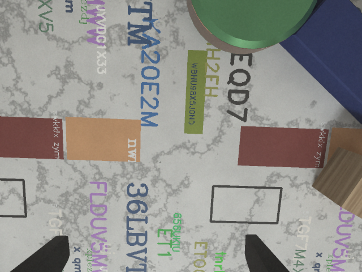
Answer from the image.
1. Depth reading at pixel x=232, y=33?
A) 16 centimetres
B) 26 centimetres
A)
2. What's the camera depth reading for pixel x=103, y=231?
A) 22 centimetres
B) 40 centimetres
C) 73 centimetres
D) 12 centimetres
A)
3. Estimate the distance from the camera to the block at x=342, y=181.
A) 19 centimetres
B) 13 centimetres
A)
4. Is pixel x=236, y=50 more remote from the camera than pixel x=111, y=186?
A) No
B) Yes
A)
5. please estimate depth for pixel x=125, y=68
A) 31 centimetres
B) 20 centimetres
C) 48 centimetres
B)
